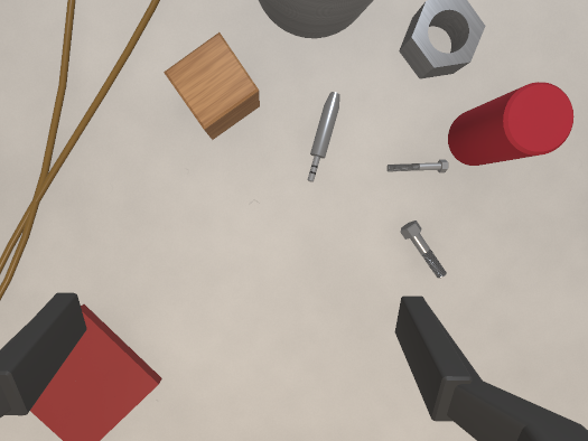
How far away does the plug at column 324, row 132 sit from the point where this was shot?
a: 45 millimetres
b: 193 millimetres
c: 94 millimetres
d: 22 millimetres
b

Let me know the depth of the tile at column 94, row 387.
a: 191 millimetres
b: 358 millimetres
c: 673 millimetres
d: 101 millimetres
a

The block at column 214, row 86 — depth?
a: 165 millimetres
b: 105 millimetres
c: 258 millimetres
a

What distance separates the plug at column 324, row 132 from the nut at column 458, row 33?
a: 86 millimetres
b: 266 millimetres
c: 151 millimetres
a

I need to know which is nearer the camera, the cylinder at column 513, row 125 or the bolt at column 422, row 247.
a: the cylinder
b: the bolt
a

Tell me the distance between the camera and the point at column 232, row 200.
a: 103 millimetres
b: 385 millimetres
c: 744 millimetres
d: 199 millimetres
d

